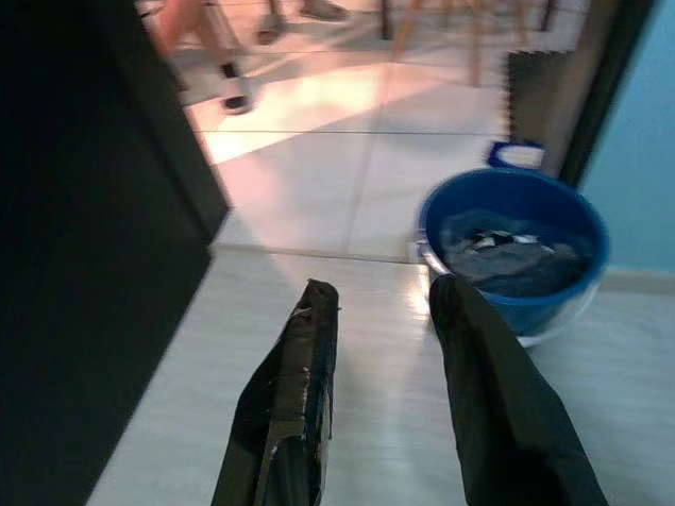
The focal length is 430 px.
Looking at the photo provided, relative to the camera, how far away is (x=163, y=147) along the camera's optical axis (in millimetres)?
873

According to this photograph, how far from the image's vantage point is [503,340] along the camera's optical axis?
7.6 cm

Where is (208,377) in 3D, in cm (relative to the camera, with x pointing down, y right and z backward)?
(25.4, -26.0, -88.3)

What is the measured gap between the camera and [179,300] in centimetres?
95.5

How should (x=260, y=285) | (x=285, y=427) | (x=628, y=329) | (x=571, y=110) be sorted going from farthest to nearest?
(x=260, y=285) → (x=628, y=329) → (x=571, y=110) → (x=285, y=427)

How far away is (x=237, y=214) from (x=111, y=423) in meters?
0.582

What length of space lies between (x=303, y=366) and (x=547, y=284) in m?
0.686

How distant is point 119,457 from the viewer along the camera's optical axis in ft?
2.650

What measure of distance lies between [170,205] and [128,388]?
0.367 meters

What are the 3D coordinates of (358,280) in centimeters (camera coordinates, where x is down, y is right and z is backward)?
(6.2, 4.9, -98.6)

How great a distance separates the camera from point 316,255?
105.0 centimetres

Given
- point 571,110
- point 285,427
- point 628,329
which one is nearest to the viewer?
point 285,427

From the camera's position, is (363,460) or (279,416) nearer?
(279,416)

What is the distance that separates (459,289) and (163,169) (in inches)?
34.88

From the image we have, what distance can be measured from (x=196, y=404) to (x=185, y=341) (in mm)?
145

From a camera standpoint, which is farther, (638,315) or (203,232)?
(203,232)

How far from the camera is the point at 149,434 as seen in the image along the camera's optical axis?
0.828 metres

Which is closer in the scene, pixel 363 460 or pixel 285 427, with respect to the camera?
pixel 285 427

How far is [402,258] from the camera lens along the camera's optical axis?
3.313ft

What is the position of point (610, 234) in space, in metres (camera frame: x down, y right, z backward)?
(-0.034, 0.505, -0.796)

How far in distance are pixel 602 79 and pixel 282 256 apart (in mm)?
725

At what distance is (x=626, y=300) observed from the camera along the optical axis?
2.882ft

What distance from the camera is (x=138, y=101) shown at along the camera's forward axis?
80.6 centimetres
